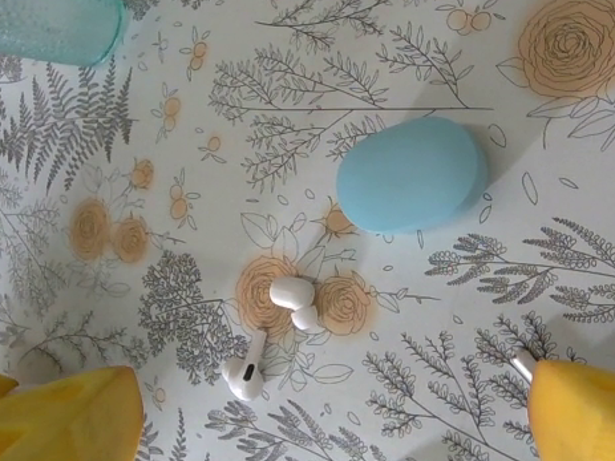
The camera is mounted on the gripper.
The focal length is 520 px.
[request] relative to the blue case at <412, 176>, is the stemmed bud left or right in the picture?
A: left B: right
[reply] A
[request] In the wrist camera image, which vertical direction is the stemmed bud from the blue case at <412, 176>? Choose down or up.
A: down B: up
[reply] A
[request] After a forward step of 0.2 m, would the gripper's fingertips sit beyond the blue case at <412, 176>?
A: No B: Yes
[reply] B
[request] Does 0.06 m of forward motion overshoot the stemmed bud, in terms of where the gripper's fingertips end up?
A: No B: Yes
[reply] A
